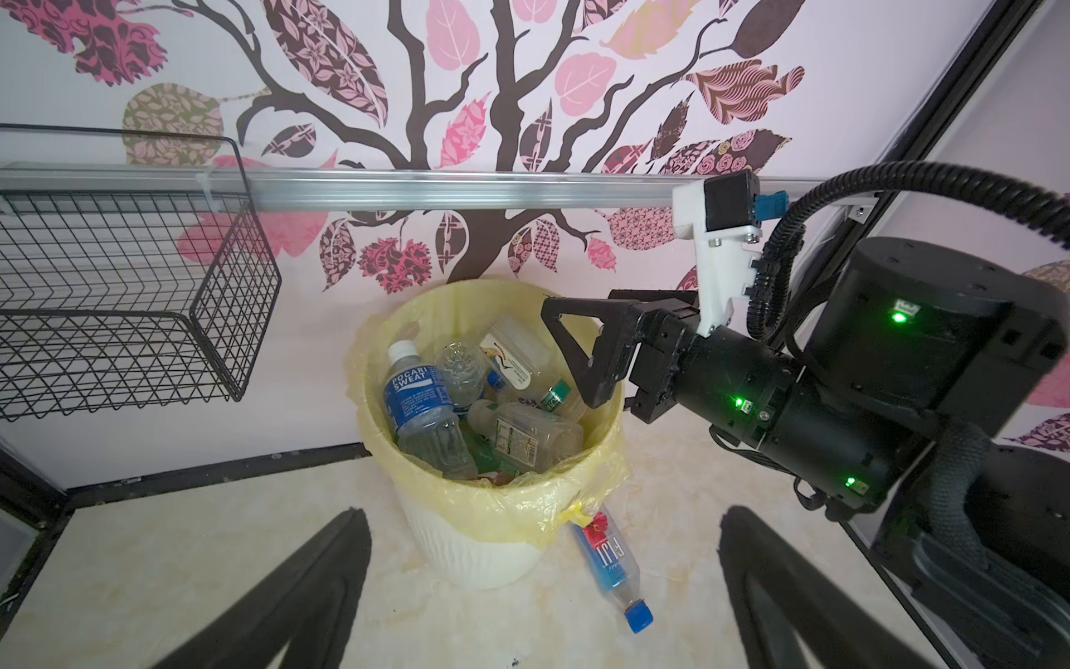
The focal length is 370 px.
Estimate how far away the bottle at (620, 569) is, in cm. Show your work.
Actual size ≈ 5.5 cm
Endpoints: (597, 581), (635, 562)
Size in the image = √((635 - 597)² + (581 - 562)²) = 42 px
Depth = focal length · actual size / size in the image = 370 · 5.5 / 42 = 48.5 cm
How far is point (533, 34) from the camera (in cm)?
35.0
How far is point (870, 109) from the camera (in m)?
0.508
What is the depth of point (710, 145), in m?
0.482
